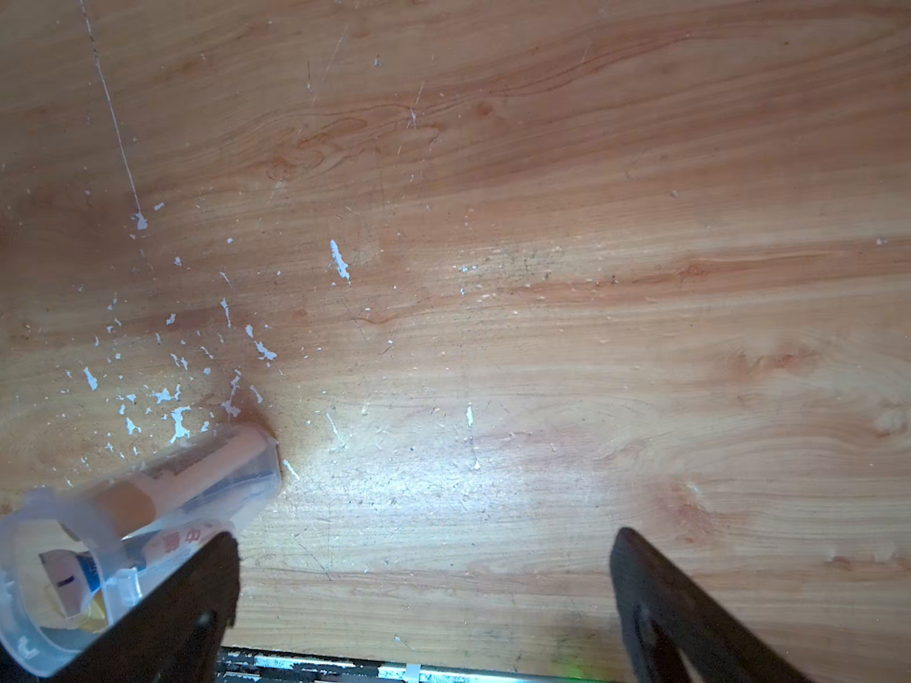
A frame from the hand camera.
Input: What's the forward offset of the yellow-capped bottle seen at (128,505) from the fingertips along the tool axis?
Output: 0.074 m
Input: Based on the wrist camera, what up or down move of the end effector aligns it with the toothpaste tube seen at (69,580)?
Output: Down: 0.077 m
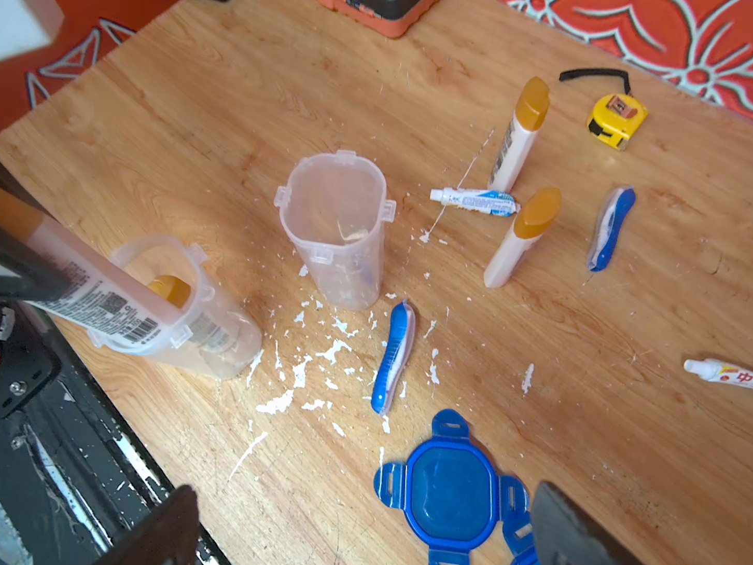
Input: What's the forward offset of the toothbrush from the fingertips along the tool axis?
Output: 0.220 m
